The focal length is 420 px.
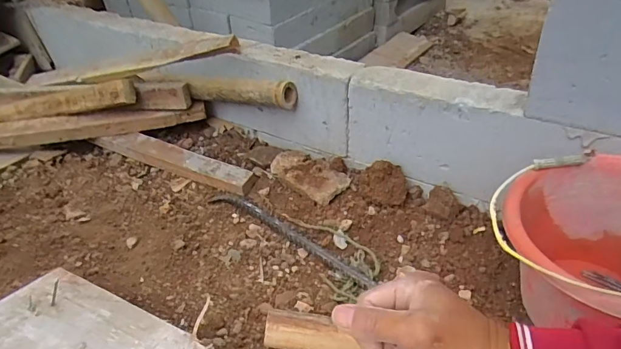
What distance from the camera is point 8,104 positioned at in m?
1.12

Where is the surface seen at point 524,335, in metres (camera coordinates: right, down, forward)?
(0.149, 0.112, 0.294)

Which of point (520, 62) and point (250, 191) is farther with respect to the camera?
point (520, 62)

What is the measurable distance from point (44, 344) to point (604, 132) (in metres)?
0.84

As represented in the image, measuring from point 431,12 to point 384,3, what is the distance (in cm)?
53.8

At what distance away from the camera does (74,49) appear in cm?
138.3

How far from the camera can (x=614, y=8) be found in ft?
1.84

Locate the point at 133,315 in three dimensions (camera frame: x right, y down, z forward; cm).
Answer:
(-24.8, 19.8, 59.3)

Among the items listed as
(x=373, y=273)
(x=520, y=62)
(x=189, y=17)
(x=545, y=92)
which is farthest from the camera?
(x=520, y=62)

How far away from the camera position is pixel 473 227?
0.83 m

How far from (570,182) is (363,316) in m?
0.52

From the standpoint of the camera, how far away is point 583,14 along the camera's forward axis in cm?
58.4

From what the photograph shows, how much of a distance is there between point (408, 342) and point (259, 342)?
0.40 metres

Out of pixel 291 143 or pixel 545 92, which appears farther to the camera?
pixel 291 143

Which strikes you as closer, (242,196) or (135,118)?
(242,196)

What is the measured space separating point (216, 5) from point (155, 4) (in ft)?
0.76

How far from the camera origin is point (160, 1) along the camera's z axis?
129.0cm

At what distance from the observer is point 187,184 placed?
100.4 cm

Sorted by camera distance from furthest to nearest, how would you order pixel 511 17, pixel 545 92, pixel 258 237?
pixel 511 17
pixel 258 237
pixel 545 92

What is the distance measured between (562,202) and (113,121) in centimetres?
100.5

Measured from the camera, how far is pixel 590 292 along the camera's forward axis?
471 millimetres

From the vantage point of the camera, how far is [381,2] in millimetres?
1898

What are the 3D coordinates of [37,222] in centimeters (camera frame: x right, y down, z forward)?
(-53.3, 9.3, 82.6)
